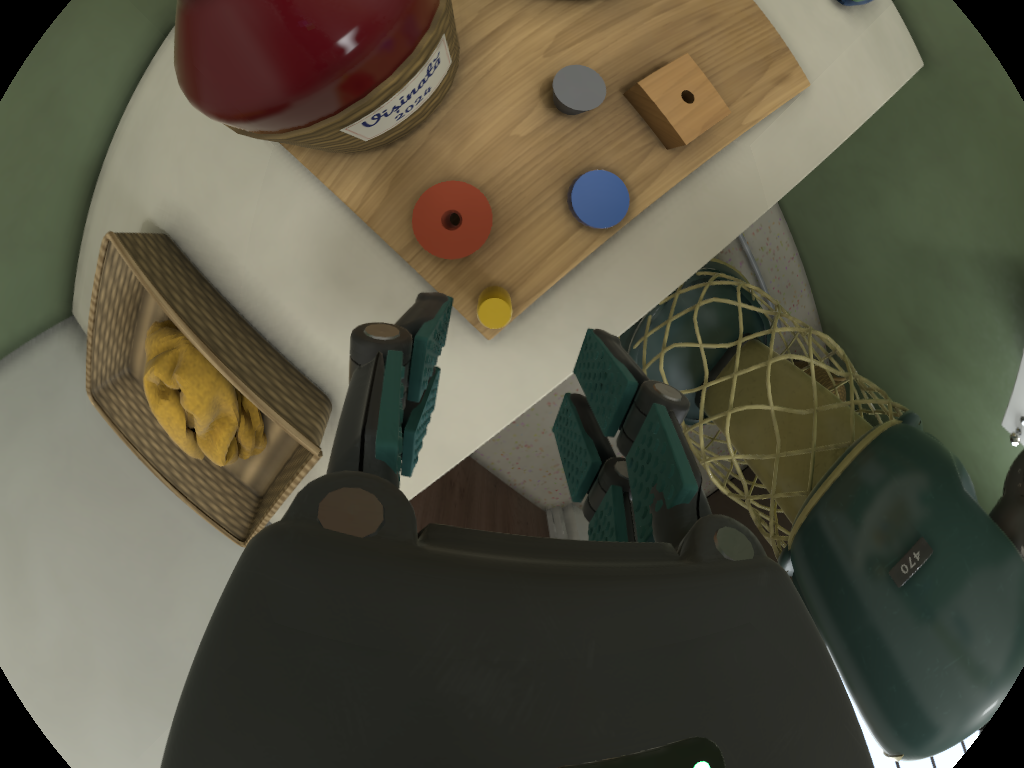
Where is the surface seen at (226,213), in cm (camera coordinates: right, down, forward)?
(-28.4, -16.9, 24.0)

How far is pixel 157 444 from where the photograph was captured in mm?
304

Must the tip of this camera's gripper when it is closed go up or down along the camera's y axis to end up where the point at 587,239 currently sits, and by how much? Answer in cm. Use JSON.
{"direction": "up", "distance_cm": 12.0}

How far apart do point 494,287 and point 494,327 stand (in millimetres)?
38

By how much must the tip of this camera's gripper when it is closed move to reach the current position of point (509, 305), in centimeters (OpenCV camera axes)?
(-0.1, -6.0, 12.8)

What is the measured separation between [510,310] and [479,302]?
0.024m

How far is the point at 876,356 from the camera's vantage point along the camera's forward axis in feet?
2.761

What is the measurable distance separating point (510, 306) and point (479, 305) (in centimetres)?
2.3

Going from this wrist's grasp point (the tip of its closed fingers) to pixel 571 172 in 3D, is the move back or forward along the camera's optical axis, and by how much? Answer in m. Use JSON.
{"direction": "forward", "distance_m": 0.112}

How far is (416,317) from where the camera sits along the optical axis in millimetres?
98

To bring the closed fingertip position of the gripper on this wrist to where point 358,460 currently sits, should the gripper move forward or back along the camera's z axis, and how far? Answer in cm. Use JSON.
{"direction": "back", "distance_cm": 7.9}

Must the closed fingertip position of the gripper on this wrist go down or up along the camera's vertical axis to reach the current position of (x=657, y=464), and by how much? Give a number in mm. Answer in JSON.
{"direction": "down", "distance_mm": 17}

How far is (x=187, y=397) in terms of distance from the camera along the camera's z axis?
0.228m

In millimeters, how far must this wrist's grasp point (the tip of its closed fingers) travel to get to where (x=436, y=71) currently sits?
192

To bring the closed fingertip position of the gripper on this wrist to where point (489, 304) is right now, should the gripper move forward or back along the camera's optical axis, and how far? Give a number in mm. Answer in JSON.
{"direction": "forward", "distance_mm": 125}

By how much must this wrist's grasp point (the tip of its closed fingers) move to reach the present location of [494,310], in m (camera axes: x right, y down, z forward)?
(-0.012, -0.056, 0.128)

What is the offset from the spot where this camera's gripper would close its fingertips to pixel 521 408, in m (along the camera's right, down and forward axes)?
(0.011, 0.023, 0.229)

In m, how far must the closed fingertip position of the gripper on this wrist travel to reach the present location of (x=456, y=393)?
0.224

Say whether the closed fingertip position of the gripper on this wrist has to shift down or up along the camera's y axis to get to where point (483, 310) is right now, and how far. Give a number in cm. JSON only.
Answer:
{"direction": "up", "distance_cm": 5.6}

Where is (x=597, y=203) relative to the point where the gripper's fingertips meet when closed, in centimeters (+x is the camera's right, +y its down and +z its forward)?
(6.7, -14.1, 11.3)
